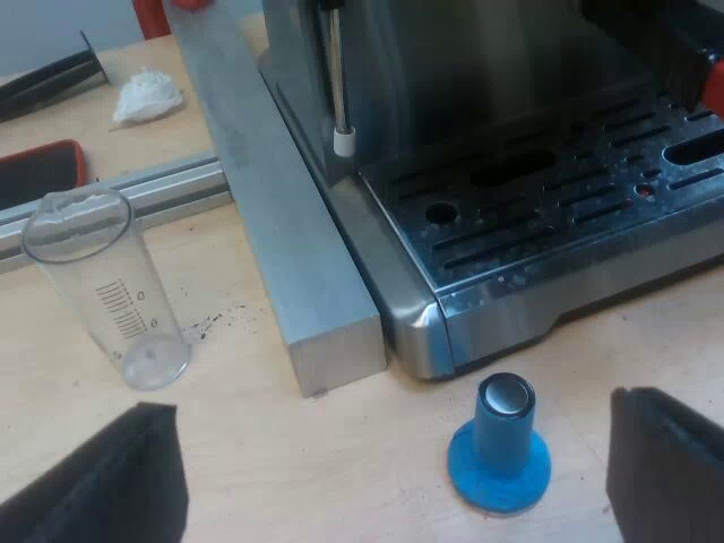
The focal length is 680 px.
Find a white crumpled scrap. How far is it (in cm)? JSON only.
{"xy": [146, 94], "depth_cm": 55.8}
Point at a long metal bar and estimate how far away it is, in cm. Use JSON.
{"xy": [283, 239], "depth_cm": 39.6}
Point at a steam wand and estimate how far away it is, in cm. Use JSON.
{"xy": [337, 79], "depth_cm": 37.1}
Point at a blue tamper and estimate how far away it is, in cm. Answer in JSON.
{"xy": [498, 445], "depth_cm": 30.6}
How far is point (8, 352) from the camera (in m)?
0.43
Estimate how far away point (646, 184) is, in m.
0.39
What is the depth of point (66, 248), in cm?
34.7
